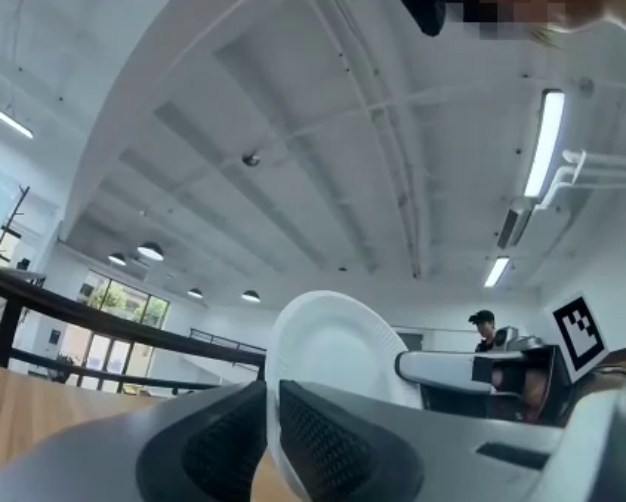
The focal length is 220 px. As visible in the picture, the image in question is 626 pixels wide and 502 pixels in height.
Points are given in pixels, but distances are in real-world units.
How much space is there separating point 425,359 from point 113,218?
7545 millimetres

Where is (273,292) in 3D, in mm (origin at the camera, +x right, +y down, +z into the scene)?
(-1246, 1308, 6869)

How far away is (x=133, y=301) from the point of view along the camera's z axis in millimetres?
5682

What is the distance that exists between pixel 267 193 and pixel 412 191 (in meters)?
2.49

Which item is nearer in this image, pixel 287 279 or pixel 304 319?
pixel 304 319

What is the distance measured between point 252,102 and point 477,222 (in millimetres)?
3827

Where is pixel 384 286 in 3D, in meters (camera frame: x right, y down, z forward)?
(1.892, 0.919, 5.856)

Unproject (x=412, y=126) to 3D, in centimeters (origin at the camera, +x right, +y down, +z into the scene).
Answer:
(111.1, -136.6, 228.2)

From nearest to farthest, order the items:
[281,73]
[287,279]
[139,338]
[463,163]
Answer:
[139,338]
[281,73]
[463,163]
[287,279]

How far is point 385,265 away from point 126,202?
22.251 feet

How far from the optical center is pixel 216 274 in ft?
24.03

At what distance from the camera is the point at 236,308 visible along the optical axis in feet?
22.98

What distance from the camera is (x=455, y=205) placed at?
10.754ft

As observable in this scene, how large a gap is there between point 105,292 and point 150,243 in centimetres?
386.9

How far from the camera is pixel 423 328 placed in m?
5.16

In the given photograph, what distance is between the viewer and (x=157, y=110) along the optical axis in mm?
2502

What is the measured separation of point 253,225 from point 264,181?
1536 mm

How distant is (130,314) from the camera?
5.54 metres

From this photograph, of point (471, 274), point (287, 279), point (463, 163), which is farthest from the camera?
point (287, 279)

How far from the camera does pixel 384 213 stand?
4052 mm

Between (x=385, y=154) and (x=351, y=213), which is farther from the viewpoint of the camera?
(x=351, y=213)

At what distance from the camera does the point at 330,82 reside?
87.00 inches
